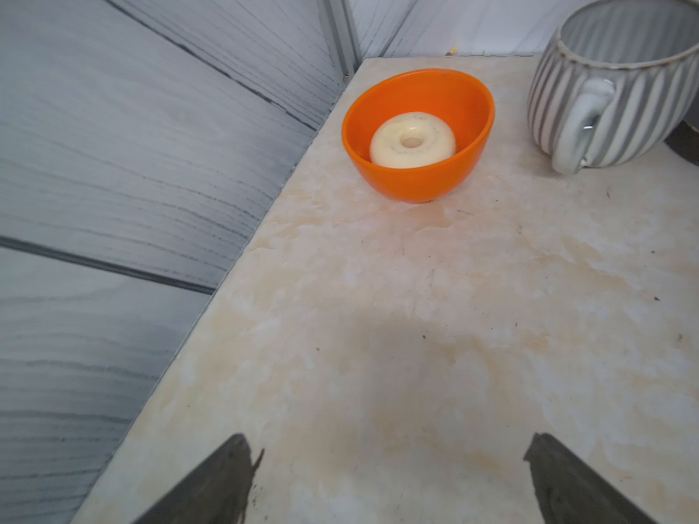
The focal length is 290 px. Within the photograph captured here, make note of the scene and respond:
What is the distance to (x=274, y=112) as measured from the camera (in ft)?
1.140

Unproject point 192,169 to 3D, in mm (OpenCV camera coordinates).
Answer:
(-139, -77, 287)

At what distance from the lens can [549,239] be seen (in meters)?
0.194

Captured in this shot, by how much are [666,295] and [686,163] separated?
113 mm

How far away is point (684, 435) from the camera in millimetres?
121

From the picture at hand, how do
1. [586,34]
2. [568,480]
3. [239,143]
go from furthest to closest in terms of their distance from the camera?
[239,143], [586,34], [568,480]

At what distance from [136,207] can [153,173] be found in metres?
0.030

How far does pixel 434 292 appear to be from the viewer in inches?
7.85

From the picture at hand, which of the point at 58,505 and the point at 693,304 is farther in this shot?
the point at 58,505

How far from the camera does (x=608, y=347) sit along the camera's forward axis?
150 mm

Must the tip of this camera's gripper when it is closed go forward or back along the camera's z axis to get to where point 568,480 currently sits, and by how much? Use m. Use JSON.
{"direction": "back", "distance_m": 0.027}

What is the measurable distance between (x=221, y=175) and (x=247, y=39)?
0.127 m

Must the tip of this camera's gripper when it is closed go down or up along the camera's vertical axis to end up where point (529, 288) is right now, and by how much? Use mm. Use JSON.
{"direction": "up", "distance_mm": 39}

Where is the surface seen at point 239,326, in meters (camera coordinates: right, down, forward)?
(-0.083, 0.048, 0.234)

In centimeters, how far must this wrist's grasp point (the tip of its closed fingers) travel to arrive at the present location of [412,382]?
8.7

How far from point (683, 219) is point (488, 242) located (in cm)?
12.7

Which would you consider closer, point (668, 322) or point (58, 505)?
point (668, 322)

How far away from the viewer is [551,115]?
0.194 meters

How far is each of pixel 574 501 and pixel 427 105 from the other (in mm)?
254

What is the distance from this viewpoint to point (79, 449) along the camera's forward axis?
243 millimetres

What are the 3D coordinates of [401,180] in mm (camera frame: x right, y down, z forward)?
(37, -52, 202)

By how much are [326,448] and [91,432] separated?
0.205m

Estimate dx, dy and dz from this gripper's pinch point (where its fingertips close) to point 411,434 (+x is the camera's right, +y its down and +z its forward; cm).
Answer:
(2.4, 3.6, 6.7)

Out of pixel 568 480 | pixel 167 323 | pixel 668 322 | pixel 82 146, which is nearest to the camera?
pixel 568 480

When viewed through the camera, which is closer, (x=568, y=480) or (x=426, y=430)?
(x=568, y=480)

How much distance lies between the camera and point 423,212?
239 millimetres

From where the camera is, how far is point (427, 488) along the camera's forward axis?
0.470 feet
